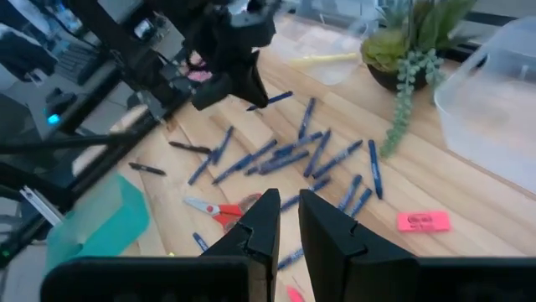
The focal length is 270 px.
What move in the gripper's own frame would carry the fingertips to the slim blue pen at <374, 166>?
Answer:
right: 13.3 cm, down: 8.6 cm, forward: 23.2 cm
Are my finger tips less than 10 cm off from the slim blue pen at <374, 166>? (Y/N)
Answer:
N
